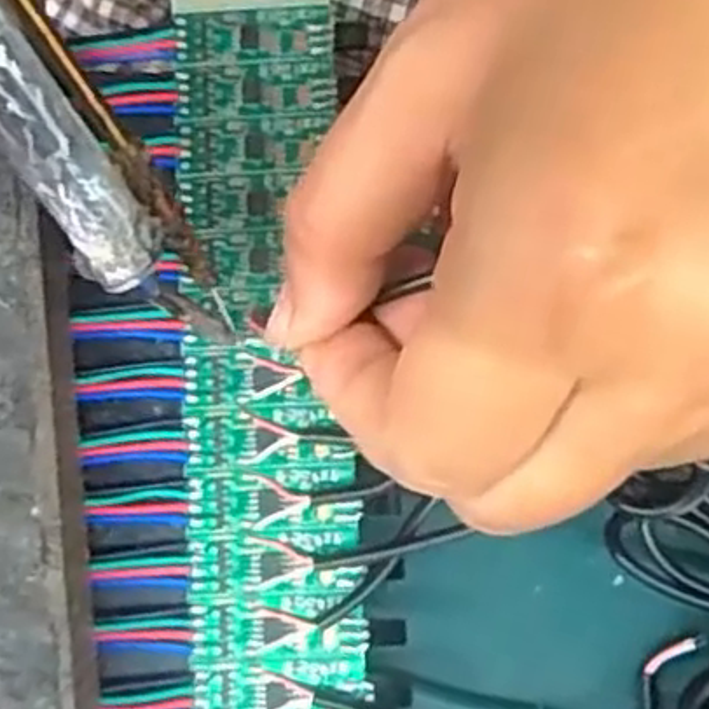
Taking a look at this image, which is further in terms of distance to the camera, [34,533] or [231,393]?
[231,393]

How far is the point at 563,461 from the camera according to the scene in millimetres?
160

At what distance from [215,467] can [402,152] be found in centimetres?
7.2

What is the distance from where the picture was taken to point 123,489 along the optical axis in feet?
0.673

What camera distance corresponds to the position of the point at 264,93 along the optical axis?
0.223 metres

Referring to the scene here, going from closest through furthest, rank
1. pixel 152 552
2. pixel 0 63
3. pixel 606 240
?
1. pixel 606 240
2. pixel 0 63
3. pixel 152 552

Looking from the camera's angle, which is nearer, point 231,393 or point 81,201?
point 81,201

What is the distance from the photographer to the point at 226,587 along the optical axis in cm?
20.1

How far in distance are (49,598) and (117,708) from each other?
0.030 meters

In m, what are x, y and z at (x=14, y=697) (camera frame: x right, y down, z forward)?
(-0.057, 0.057, 0.174)

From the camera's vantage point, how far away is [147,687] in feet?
0.643

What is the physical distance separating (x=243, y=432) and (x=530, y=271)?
0.087m

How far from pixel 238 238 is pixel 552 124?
0.091 metres

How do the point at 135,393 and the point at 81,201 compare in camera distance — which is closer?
the point at 81,201

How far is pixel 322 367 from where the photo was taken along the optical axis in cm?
19.1

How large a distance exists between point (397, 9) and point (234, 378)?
0.415 ft

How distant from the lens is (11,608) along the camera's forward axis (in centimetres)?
17.8

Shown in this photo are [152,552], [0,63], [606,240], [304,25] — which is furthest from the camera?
[304,25]

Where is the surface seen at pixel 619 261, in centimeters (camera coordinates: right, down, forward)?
(3.2, -1.1, 13.4)

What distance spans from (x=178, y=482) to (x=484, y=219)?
0.092 meters

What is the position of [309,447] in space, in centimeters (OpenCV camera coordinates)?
(-0.9, 1.8, 20.8)

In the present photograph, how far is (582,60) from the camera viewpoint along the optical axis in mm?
142

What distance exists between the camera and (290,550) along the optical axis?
203 millimetres
